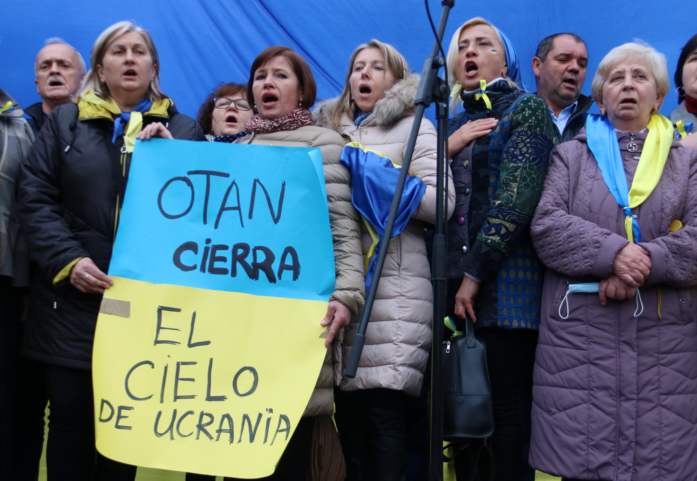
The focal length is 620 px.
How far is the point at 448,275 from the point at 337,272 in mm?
591

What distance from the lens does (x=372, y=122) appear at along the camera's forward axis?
2787 mm

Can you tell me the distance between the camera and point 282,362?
2.07 m

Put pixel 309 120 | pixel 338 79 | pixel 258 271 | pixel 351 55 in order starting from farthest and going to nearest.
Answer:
pixel 338 79 > pixel 351 55 > pixel 309 120 > pixel 258 271

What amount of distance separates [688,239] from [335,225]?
1.30 m

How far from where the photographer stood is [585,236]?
2.29 metres

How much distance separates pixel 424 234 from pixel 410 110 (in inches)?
24.2

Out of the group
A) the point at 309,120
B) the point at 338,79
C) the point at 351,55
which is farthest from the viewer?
the point at 338,79

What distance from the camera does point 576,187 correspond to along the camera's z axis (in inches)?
97.6

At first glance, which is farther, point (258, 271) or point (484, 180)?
point (484, 180)

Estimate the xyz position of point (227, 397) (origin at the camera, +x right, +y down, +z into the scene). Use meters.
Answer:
(-0.40, 0.52, 2.05)

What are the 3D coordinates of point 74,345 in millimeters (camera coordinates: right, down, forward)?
(-1001, 383, 2252)

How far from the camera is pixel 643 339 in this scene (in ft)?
7.38

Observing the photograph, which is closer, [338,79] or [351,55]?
[351,55]

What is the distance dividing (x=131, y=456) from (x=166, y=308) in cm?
49

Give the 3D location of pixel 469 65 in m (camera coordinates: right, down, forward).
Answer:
(0.56, -0.81, 2.85)

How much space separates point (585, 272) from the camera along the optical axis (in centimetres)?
229

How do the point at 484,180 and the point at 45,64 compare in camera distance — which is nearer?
the point at 484,180

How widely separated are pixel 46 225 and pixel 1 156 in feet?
1.65

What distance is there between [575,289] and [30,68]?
132 inches

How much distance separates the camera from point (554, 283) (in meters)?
2.41

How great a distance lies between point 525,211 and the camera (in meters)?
2.44

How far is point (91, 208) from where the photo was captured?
2324mm
